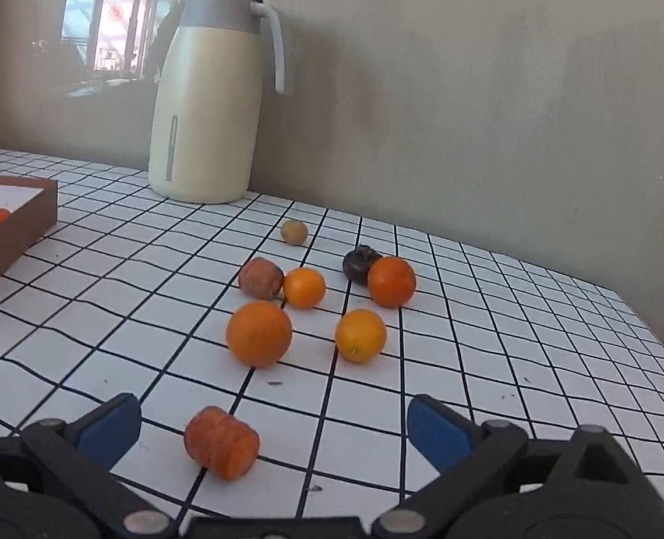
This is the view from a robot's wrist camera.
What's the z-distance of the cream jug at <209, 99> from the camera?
approx. 18.4 in
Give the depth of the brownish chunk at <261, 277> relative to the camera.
approx. 12.9 in
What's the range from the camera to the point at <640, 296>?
approx. 24.5 in
